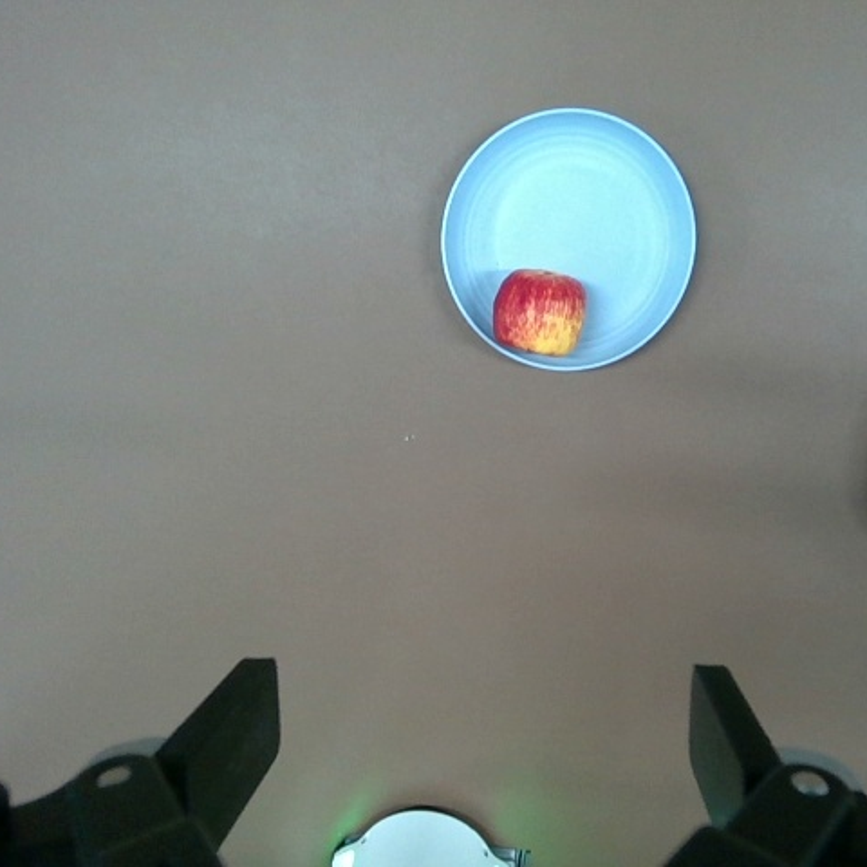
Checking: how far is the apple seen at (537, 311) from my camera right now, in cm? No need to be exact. 52 cm
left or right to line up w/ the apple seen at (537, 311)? right
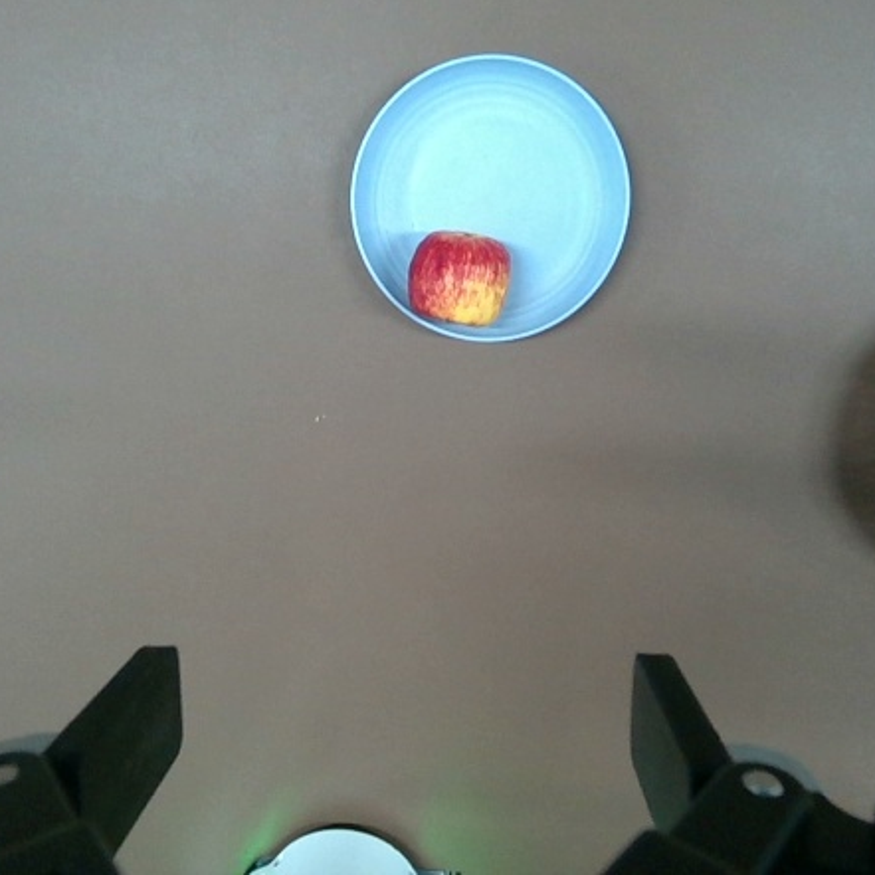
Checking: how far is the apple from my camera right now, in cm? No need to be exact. 52 cm
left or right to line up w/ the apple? right
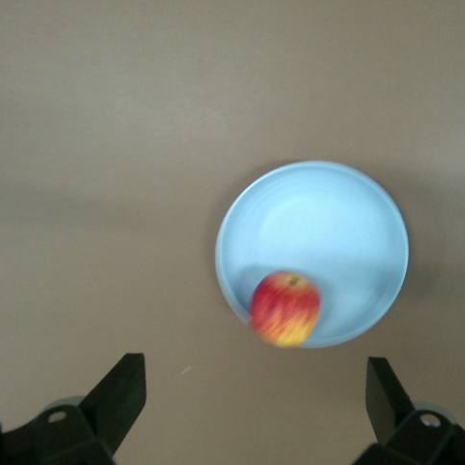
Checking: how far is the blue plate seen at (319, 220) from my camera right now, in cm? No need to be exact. 40 cm
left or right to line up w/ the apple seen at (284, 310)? right
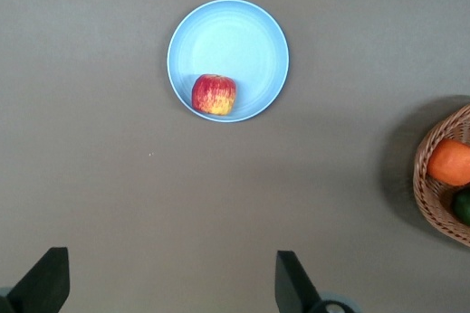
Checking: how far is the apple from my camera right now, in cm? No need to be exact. 55 cm
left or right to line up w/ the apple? right
